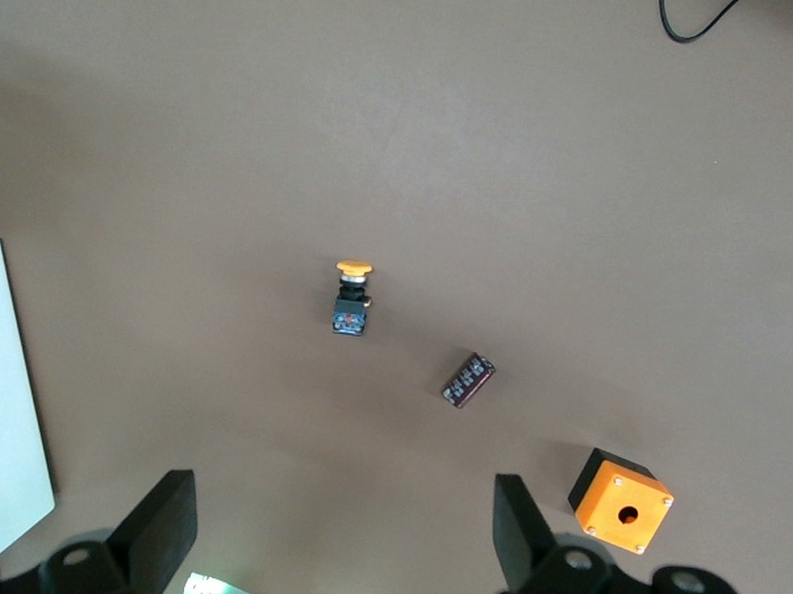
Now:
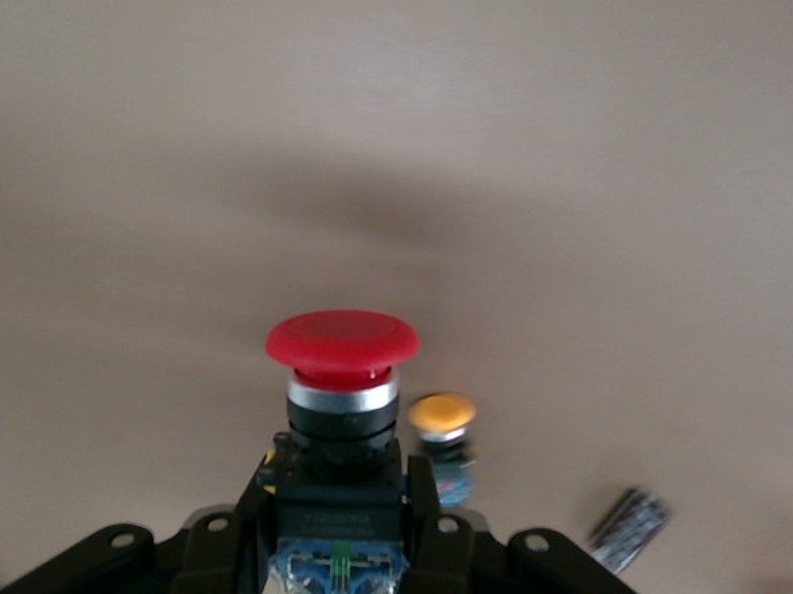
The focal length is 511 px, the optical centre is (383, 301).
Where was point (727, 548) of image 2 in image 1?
[536, 414]
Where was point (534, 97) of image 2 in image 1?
[433, 80]
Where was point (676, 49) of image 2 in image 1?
[515, 66]
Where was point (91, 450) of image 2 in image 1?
[119, 264]
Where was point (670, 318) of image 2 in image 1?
[504, 233]
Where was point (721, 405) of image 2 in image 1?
[535, 300]
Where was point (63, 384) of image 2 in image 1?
[114, 214]
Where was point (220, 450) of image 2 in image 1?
[204, 278]
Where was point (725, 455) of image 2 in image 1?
[536, 339]
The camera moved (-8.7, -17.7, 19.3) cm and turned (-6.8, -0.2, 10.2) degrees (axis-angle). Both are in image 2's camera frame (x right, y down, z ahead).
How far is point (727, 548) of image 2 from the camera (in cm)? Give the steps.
In image 1: (536, 414)
Lens distortion: small
Without the rotation = (536, 414) rotated by (6.8, 0.2, -10.2) degrees = (548, 324)
Disparity in y = 324 − 548 = -224 px
Pixels from centre = 324 − 301 = 23 px
Depth = (focal length × move down − pixels from centre × move ahead) / disparity = (511 × (-17.7) − 23 × 19.3) / (-224) = (-9044.7 − 443.9) / (-224) = -9488.6 / (-224) = 42.4 cm
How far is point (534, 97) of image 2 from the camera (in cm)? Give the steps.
In image 1: (433, 80)
Lens distortion: small
Without the rotation = (433, 80) rotated by (6.8, 0.2, -10.2) degrees = (390, -2)
Disparity in x = 390 − 534 = -144 px
Pixels from centre = 390 − 383 = 7 px
Depth = (focal length × move right − pixels from centre × move ahead) / disparity = (511 × (-8.7) − 7 × 19.3) / (-144) = (-4445.7 − 135.1) / (-144) = -4580.8 / (-144) = 31.8 cm
